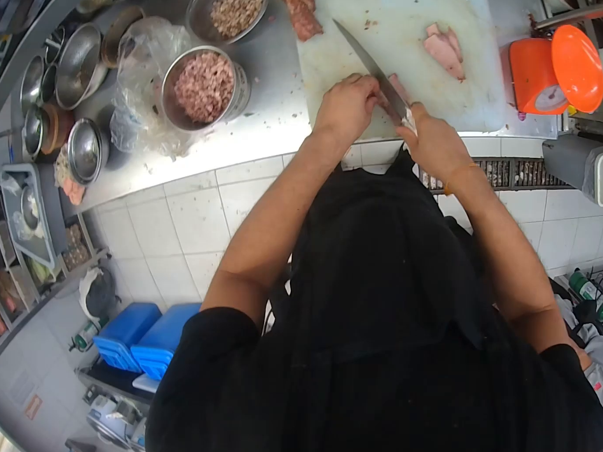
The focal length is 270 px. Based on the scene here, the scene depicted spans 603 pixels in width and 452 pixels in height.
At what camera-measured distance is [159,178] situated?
1.945 ft

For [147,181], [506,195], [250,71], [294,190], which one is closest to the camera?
[294,190]

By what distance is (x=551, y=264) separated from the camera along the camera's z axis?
1290 mm

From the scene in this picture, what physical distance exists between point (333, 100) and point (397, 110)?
122 mm

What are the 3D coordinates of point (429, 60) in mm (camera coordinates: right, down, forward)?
(219, -307, 382)

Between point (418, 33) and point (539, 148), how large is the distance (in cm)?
137.1

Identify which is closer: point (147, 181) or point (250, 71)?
point (250, 71)

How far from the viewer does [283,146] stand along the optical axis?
52.0cm

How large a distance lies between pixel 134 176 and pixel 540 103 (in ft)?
3.16

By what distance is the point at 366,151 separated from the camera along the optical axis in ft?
4.29

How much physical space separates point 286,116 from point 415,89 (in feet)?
0.82

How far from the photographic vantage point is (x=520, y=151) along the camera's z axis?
112.7 centimetres

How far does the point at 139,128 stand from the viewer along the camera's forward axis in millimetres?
488

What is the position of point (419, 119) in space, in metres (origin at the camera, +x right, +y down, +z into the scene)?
(0.169, -0.161, 0.349)

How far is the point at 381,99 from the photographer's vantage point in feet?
1.40

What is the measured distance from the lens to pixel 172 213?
159.4 centimetres

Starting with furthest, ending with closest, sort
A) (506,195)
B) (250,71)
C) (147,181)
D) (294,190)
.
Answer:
(506,195), (147,181), (250,71), (294,190)

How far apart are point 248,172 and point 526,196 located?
167.5 cm

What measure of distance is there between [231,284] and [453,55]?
1.742ft

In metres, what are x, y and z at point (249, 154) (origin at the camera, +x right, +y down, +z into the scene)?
(-0.109, -0.147, 0.539)

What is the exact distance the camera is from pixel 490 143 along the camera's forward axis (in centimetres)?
117.0
